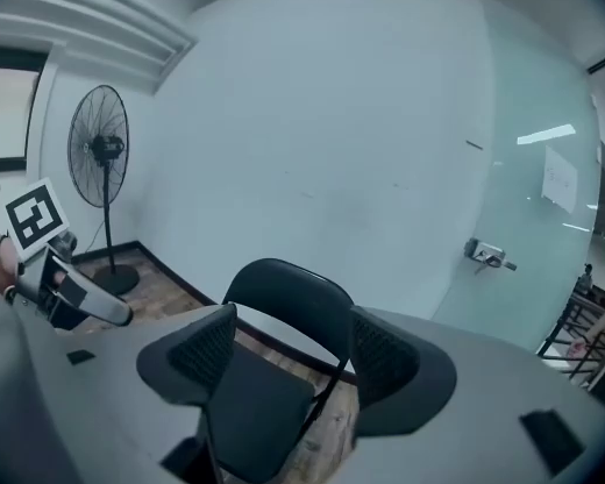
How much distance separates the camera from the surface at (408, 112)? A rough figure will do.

56 cm or so.

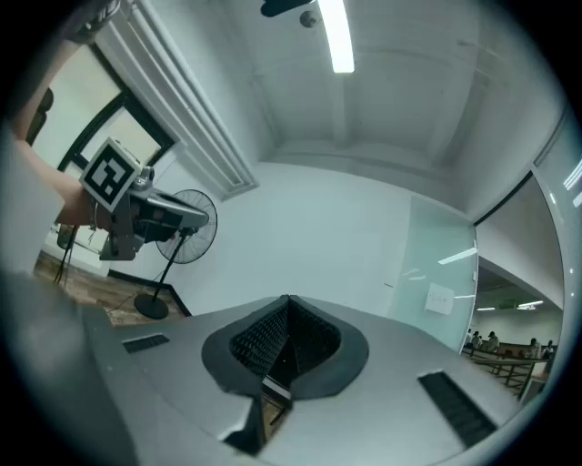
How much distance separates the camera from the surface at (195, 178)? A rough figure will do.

165 cm or so.

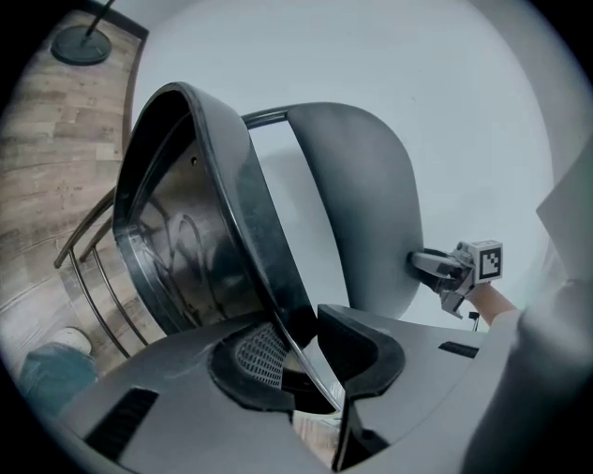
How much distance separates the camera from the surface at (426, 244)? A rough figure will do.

29 cm or so.

